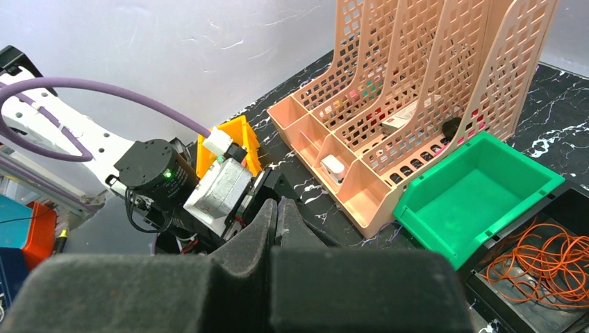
> Where along the depth axis is the spot at pixel (142, 295), counting from the camera in centimetres? Roughly is fine. Say it as you would aloud.
three centimetres
> At what distance from the camera does the spot at pixel (155, 195) appear in centimetres? Roughly is fine. Say it as you would aloud.
twenty-eight centimetres
> Relative to the camera, is the spot at pixel (550, 97) nearer than the spot at pixel (387, 274)? Yes or no?
no
> In three-dimensional space, how far apart are the spot at pixel (142, 295) and the spot at pixel (550, 97) in centimetres? Roughly is fine. Say it as you would aloud.
seventy-two centimetres
> Depth of the spot at pixel (104, 62) from the viewer in centimetres? Roughly is fine. Say it as you would aloud.
sixty-five centimetres
> Is it the spot at pixel (310, 117) or the spot at pixel (200, 101) that's closer to the camera?
the spot at pixel (310, 117)
> In the actual world, the spot at pixel (310, 117) is how far from the spot at pixel (155, 195) in centimetres? Roughly is fine. Say it as you would aloud.
thirty-seven centimetres
